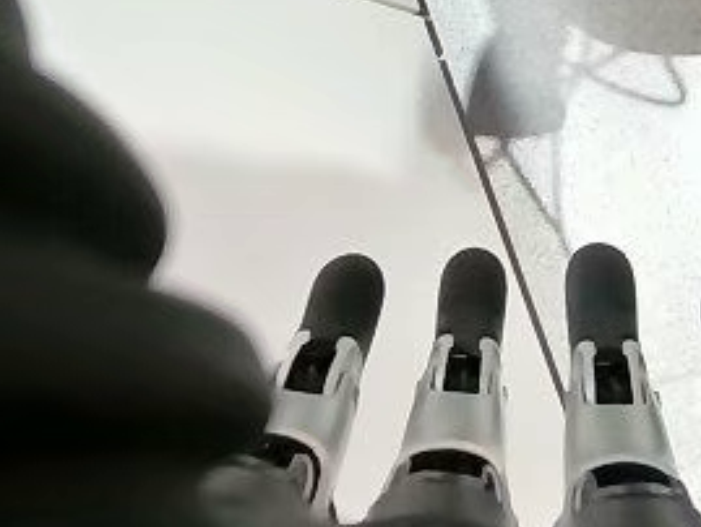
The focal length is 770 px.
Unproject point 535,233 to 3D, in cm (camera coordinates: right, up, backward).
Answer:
(13.6, 2.3, -55.9)

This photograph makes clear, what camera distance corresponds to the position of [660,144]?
0.516 meters

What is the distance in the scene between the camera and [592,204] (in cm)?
54.0

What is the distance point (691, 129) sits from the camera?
19.88 inches

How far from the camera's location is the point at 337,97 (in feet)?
1.263

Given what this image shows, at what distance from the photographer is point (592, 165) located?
0.536m

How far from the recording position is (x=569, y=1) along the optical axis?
526 mm

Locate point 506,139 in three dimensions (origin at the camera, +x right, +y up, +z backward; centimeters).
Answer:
(11.5, 9.2, -56.1)

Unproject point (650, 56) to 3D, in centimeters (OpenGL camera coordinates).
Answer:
(20.4, 14.3, -50.9)

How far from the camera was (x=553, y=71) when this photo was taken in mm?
538

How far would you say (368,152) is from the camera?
1.299 feet

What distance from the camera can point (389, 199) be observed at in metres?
0.406

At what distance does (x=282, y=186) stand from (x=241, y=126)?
30 mm
